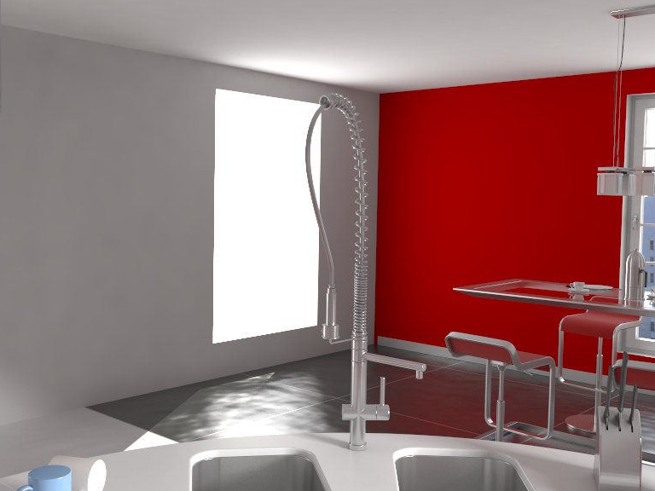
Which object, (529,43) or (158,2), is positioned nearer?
(158,2)

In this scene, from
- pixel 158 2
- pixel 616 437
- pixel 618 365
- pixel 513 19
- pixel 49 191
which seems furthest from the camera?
pixel 49 191

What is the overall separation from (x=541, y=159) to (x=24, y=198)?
4259 mm

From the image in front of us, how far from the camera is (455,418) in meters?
5.33

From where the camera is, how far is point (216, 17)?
450cm

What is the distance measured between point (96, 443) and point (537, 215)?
163 inches

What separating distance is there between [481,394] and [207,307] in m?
2.31

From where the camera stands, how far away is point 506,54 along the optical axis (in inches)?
220

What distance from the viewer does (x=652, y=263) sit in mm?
6198

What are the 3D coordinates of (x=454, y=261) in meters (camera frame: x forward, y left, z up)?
(7.28, -1.21, -0.15)

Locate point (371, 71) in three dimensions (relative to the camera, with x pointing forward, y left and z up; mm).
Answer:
(6384, -370, 1474)

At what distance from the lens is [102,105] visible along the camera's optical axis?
211 inches

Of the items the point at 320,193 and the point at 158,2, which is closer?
the point at 158,2

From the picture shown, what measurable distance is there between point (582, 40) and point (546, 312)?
8.41 ft

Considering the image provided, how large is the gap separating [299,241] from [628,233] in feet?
9.67

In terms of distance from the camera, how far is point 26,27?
4.85 metres

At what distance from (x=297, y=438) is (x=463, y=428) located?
3.27m

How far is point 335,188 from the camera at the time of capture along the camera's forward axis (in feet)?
24.1

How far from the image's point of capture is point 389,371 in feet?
22.1

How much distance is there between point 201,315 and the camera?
616cm

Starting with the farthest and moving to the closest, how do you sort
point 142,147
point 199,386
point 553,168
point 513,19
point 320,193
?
point 320,193 > point 553,168 > point 199,386 > point 142,147 > point 513,19

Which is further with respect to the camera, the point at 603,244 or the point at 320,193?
the point at 320,193

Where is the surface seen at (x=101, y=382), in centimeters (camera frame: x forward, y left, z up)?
(548, 165, -100)
